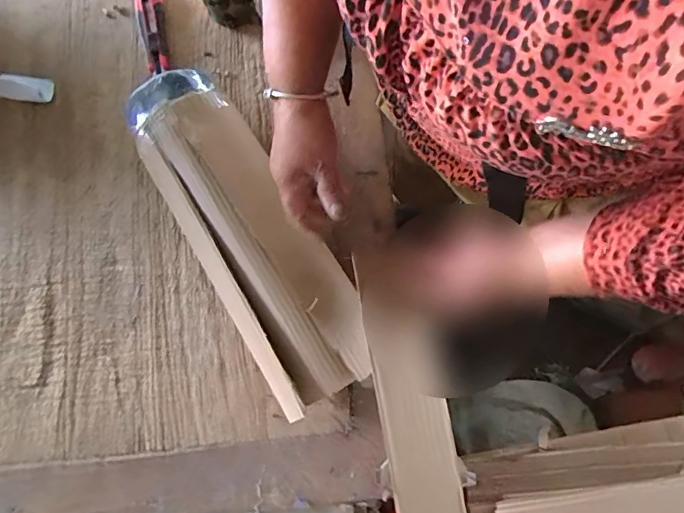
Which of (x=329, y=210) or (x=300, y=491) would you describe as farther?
(x=300, y=491)

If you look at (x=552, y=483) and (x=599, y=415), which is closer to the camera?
(x=552, y=483)

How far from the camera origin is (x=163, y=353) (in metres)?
0.64

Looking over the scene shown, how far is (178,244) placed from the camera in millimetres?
664

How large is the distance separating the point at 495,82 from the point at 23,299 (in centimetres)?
68.7

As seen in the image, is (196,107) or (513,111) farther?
(196,107)

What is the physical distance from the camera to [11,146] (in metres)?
0.70

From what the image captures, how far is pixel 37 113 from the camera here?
2.317 ft

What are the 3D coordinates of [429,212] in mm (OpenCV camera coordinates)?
(191, -96, 1016)

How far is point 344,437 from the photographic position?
24.06 inches

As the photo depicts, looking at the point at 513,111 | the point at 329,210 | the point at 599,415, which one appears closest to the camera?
the point at 513,111

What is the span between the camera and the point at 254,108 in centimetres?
69.2

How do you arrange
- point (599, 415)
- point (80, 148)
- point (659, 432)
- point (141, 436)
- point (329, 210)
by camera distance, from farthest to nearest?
point (599, 415) → point (659, 432) → point (80, 148) → point (141, 436) → point (329, 210)

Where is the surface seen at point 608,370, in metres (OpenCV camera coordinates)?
(0.684, 0.292, 1.194)

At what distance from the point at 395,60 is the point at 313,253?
1.052 feet

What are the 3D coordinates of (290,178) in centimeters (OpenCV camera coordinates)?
(-4.7, -7.1, 42.6)

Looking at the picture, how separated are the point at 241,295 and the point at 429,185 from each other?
59.2cm

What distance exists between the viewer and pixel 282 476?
601mm

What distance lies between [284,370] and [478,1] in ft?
1.37

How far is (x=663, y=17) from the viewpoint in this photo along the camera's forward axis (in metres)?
0.16

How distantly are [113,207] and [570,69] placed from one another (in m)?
0.65

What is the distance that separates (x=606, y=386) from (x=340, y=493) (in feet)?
2.94

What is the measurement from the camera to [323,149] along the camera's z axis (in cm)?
40.9
